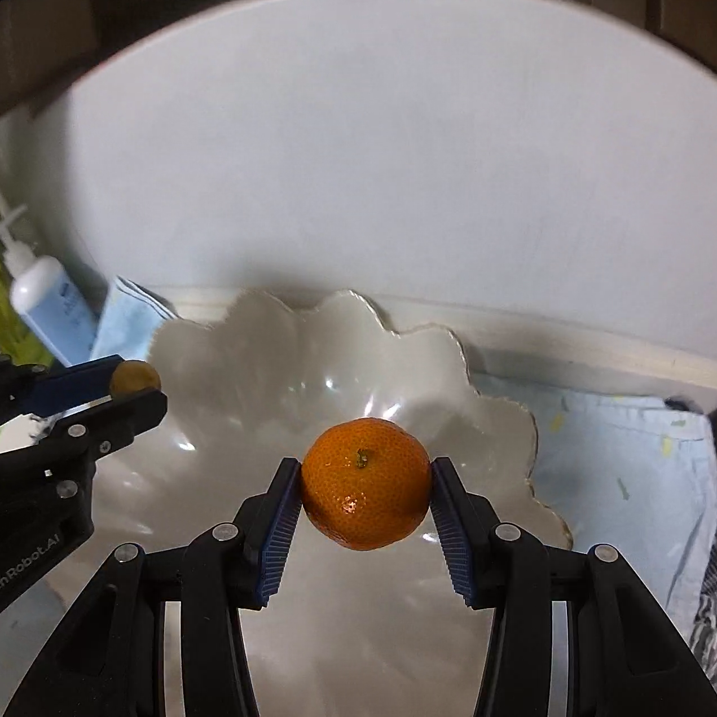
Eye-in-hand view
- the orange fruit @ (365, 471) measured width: 41 millimeters
